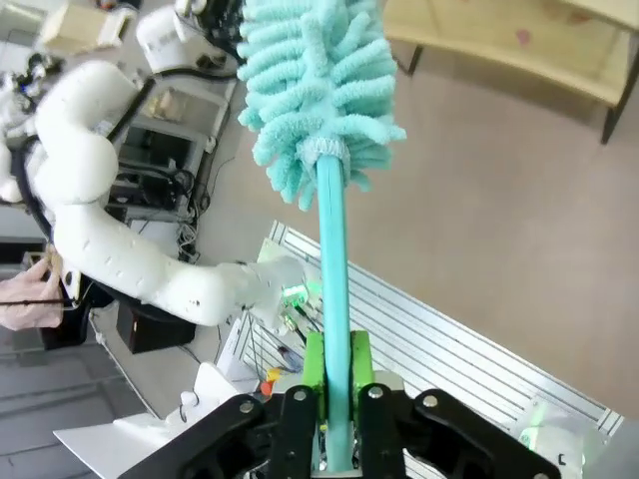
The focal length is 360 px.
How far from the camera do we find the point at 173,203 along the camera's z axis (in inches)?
97.32

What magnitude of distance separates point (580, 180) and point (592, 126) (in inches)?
3.72

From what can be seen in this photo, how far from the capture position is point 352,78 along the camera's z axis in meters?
0.14

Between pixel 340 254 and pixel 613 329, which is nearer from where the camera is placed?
pixel 340 254

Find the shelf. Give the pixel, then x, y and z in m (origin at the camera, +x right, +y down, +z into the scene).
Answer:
(519, 41), at (0.284, -0.280, 0.374)

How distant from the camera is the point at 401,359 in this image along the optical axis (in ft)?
2.54

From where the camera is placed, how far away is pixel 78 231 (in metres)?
0.50

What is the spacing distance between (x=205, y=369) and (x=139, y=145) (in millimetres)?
1903

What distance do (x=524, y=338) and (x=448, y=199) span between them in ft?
0.91

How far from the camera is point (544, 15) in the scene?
33.8 cm

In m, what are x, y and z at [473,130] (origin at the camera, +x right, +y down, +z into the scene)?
(0.290, -0.210, 0.574)

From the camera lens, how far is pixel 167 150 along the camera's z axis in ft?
8.08

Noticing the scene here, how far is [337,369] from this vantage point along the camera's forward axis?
0.12 metres

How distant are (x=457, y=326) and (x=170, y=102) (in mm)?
2552

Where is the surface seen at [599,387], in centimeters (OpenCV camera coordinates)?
(46.9, 22.3, 42.0)

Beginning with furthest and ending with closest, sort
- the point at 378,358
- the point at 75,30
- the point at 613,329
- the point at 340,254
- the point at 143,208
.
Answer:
the point at 143,208 > the point at 75,30 > the point at 378,358 > the point at 613,329 > the point at 340,254

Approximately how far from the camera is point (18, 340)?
9.269 feet

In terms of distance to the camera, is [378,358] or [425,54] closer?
[425,54]
